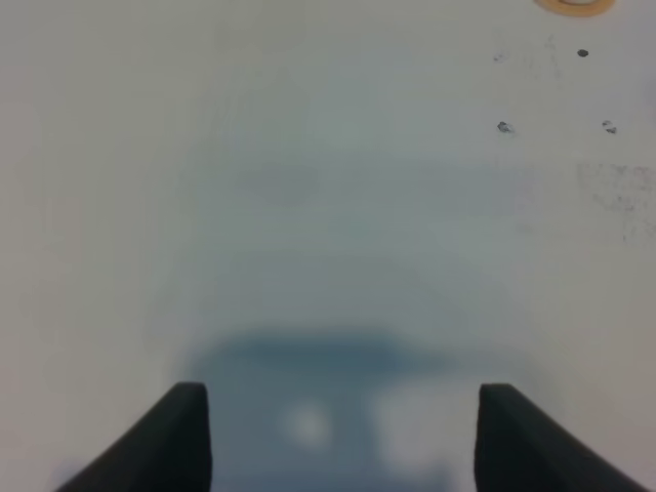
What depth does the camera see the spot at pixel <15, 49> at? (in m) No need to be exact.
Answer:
It's about 0.42 meters away.
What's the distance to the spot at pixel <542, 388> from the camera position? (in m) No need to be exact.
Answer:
The spot at pixel <542, 388> sits about 0.32 meters away.
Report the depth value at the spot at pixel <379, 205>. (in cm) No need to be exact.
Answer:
Roughly 37 centimeters from the viewpoint.
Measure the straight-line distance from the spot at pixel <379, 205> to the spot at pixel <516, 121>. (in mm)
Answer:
They're about 119 millimeters apart.
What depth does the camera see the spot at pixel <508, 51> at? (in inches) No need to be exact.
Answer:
The depth is 18 inches.
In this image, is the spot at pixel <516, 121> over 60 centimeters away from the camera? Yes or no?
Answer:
no
